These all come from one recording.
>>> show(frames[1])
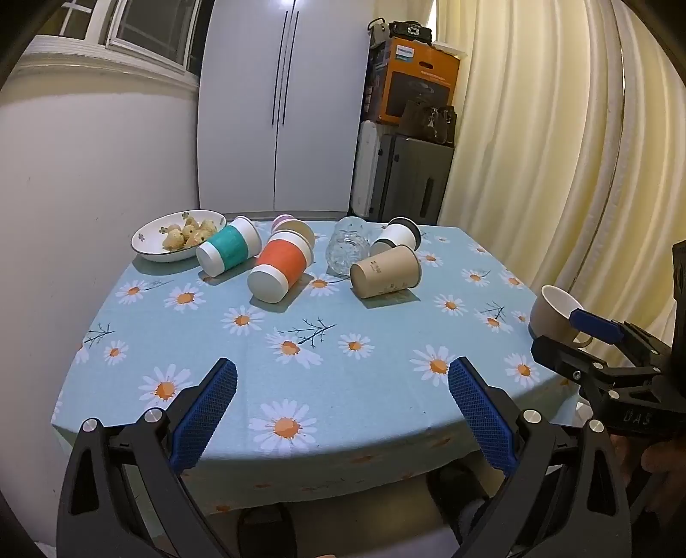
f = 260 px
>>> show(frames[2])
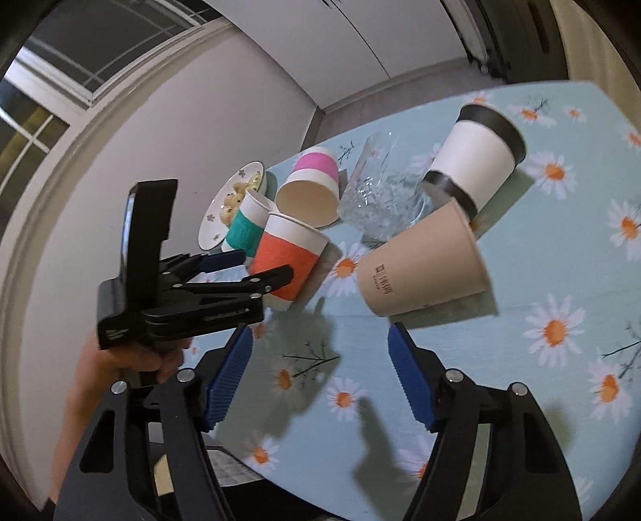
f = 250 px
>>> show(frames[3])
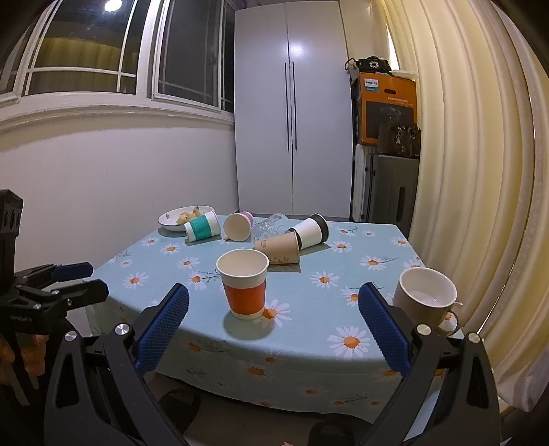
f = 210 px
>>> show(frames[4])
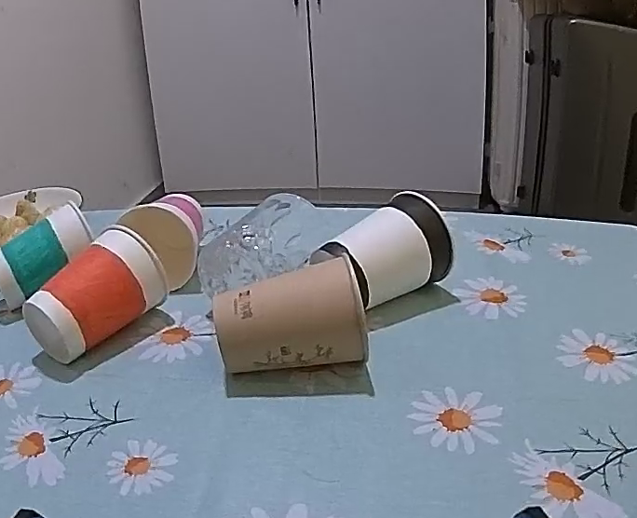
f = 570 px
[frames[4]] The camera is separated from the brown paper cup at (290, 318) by 0.33 meters.
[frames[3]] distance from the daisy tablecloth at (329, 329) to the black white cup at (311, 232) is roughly 0.26 meters
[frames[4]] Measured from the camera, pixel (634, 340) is 0.38 meters away.
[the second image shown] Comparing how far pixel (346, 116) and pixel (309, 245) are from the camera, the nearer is pixel (309, 245).
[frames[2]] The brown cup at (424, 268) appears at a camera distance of 0.14 meters.
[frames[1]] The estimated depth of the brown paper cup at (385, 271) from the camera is 0.36 meters.
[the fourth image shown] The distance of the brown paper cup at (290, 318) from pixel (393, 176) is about 1.46 meters.
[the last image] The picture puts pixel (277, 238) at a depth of 0.41 meters.
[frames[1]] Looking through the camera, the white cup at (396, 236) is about 0.45 meters away.
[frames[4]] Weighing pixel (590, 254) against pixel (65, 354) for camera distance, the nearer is pixel (65, 354).
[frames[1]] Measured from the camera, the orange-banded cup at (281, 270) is 0.33 meters away.
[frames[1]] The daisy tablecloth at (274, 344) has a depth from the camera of 0.30 meters.
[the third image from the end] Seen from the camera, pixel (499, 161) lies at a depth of 0.14 meters.
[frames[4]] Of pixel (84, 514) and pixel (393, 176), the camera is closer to pixel (84, 514).
